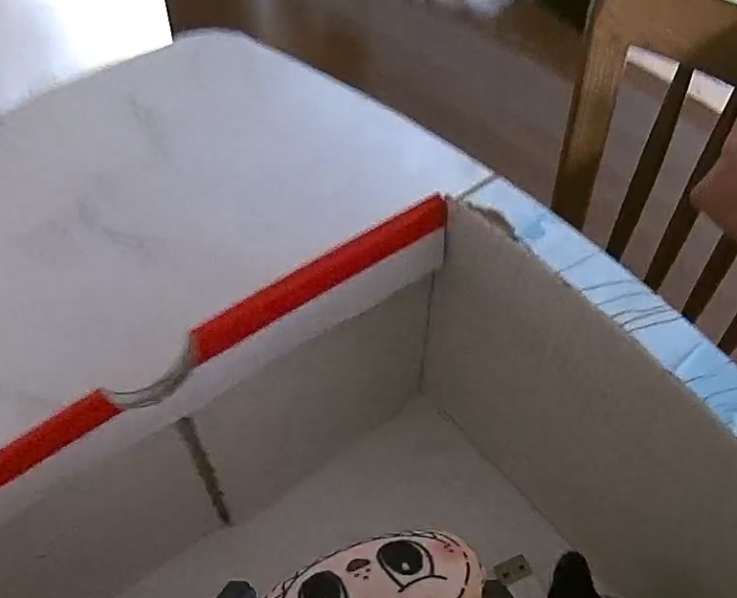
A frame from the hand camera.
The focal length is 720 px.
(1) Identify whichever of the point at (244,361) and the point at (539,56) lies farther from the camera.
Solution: The point at (539,56), by depth.
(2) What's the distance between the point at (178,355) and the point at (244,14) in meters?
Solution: My estimate is 2.182 m.
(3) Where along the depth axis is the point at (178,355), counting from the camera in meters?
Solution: Around 0.189 m.
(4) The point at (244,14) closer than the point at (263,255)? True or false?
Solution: False.
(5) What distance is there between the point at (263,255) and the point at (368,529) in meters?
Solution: ~0.154 m
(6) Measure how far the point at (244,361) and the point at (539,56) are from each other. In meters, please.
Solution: About 1.952 m, straight-line.
